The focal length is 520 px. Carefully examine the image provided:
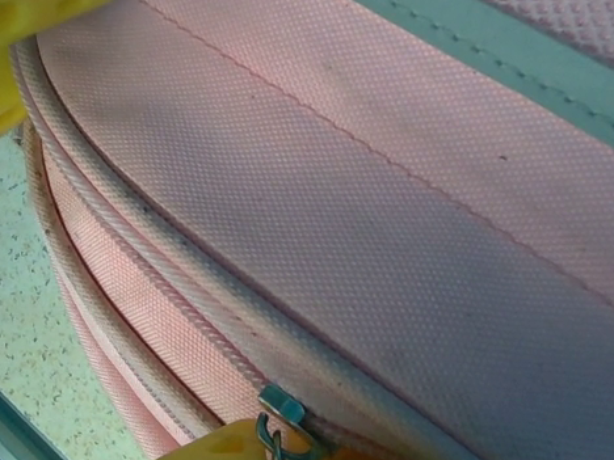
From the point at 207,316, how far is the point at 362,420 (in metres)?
0.03

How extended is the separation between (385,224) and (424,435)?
0.102 feet

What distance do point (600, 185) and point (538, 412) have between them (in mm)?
34

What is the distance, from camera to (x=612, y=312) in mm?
76

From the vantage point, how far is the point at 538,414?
7.4cm

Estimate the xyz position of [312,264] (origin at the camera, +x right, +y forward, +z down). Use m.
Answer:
(0.001, 0.079, 0.005)

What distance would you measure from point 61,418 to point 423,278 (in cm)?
25.5

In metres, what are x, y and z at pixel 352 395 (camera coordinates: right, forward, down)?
(0.006, 0.073, 0.024)

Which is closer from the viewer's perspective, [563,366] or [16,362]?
[563,366]

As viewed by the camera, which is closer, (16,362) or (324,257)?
(324,257)

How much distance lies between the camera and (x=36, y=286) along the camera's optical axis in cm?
27.0

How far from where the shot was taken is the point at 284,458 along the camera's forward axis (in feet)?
0.24

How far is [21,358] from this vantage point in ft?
0.89

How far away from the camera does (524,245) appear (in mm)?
78

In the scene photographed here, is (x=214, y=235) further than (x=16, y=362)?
No

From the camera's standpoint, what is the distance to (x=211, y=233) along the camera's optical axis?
0.08 meters

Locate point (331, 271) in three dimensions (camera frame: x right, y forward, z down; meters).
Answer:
(0.004, 0.078, 0.006)

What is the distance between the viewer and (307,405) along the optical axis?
0.249ft

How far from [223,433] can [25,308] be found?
23.7 centimetres

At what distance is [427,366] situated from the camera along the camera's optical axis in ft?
0.24

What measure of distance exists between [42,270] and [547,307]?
0.863 ft
